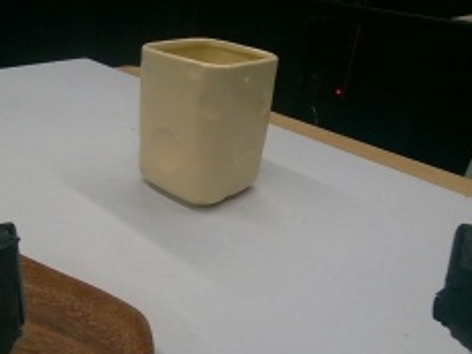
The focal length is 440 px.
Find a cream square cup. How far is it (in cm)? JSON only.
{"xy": [206, 76], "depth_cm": 28.7}
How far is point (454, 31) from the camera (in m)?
0.995
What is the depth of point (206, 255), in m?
0.293
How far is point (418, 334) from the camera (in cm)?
24.2
